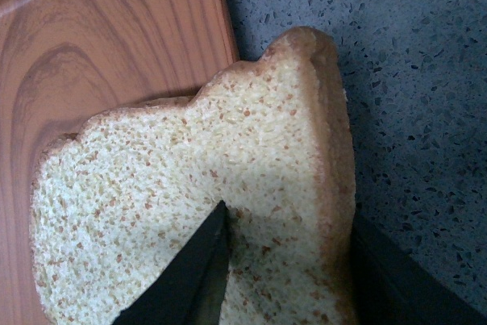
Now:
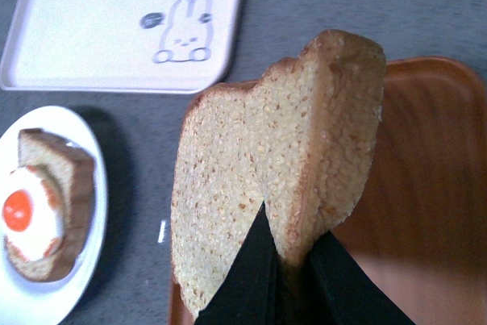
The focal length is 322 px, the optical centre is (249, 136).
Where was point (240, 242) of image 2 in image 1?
moved
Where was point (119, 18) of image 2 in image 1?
out of view
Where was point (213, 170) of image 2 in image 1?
moved
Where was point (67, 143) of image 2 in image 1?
out of view
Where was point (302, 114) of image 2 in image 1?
moved
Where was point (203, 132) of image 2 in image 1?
moved
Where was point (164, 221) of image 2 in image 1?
out of view
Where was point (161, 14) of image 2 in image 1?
out of view
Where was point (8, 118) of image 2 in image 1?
out of view
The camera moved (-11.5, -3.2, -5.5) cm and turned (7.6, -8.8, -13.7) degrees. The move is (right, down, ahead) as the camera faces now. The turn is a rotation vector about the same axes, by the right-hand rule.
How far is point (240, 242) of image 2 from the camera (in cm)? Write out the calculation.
Match in image 1: it moved, so can't triangulate
Estimated depth ≈ 11.0 cm
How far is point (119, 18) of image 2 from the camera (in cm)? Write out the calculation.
Match in image 1: out of view, so can't triangulate
Estimated depth ≈ 36.6 cm
